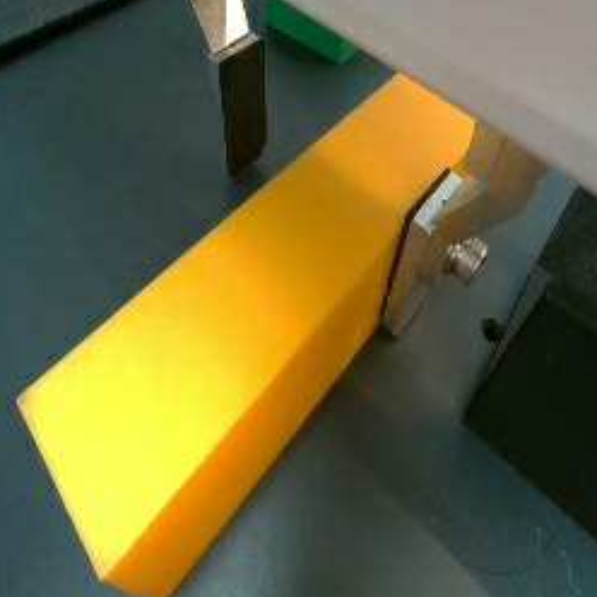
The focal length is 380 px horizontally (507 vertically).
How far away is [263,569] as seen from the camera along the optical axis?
0.321 ft

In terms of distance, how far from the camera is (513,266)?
0.149 metres

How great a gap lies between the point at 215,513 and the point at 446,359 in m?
0.083

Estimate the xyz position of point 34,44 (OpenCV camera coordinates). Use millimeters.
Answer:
(-161, -117, 224)

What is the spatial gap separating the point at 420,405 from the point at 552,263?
6.6cm

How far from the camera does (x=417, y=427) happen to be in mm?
117

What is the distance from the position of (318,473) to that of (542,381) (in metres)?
0.060

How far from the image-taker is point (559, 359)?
8.5cm

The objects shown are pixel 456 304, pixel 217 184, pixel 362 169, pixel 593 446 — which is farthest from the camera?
pixel 217 184

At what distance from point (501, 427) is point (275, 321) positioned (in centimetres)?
6.9

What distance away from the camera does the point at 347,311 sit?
0.101m

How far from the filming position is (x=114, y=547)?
0.216 ft

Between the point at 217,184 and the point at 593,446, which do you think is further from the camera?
the point at 217,184

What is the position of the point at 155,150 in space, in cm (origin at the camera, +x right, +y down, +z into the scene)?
(-6.9, -5.3, 17.8)

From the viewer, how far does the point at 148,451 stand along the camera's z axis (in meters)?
0.074

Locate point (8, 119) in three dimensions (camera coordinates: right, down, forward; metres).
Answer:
(-0.149, -0.069, 0.188)

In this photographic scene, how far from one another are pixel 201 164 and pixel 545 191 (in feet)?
0.514

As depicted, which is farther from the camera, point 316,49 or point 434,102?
point 316,49

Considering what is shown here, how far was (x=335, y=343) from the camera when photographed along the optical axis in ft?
0.346

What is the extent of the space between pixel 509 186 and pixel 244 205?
6.6 centimetres

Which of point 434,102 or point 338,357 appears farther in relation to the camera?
point 434,102

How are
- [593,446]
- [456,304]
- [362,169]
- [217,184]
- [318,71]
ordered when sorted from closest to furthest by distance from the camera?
[593,446], [362,169], [456,304], [217,184], [318,71]

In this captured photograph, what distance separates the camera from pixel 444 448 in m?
0.114
